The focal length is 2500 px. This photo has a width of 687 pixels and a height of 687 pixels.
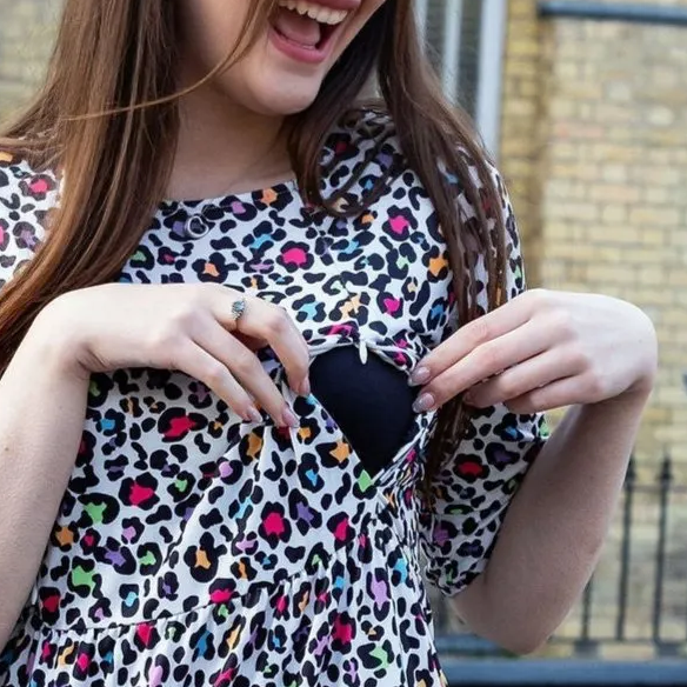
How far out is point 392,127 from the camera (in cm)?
217

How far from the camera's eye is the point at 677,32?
10.6 meters

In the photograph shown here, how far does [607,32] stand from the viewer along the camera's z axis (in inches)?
415

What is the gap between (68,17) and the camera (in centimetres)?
210

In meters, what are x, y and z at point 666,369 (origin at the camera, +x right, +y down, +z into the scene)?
(1.38, 0.11, 10.66)

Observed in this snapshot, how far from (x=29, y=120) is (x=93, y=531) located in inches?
15.0

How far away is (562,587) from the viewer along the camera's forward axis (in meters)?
2.23

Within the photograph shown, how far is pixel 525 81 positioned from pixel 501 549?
8.53 m

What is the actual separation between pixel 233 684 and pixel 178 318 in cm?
31

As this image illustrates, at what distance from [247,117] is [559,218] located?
27.7ft

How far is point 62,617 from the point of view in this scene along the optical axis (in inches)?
77.6

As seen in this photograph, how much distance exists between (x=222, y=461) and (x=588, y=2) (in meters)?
8.73

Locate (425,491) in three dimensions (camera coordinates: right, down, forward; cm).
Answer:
(7, 13, 225)

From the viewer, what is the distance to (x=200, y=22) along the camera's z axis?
2051 mm

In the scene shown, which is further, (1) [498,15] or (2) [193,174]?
(1) [498,15]

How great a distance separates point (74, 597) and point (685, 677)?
7.17 metres

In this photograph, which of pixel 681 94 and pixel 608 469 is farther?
pixel 681 94

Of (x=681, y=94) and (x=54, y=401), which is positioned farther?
(x=681, y=94)

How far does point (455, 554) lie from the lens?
2.27 m

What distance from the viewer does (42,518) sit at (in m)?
1.89

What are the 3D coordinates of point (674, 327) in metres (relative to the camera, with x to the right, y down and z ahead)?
(1.42, -0.07, 10.68)
